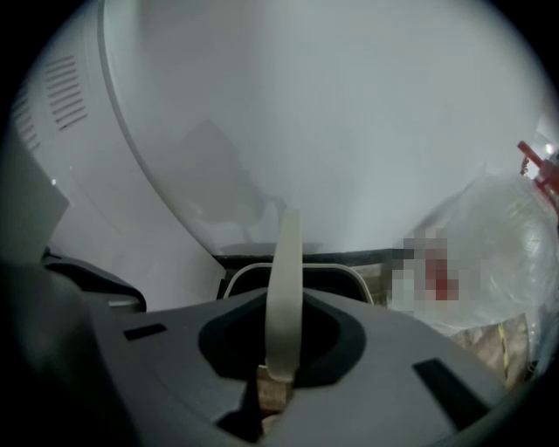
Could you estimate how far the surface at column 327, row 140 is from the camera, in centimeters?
About 14.9 centimeters
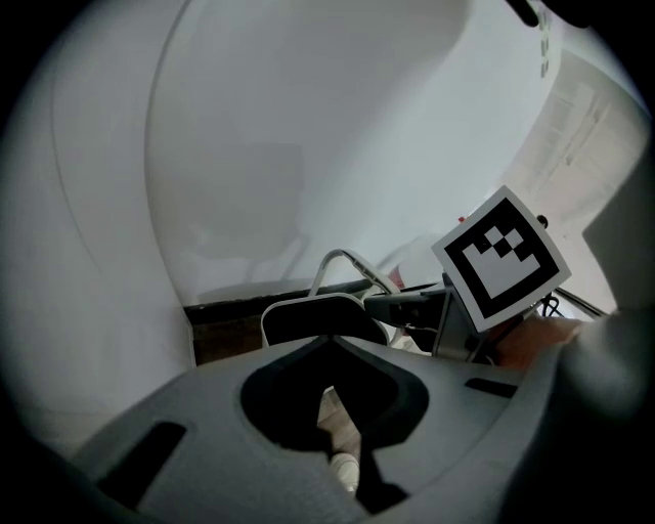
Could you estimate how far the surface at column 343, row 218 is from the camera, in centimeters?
About 29.2 centimeters
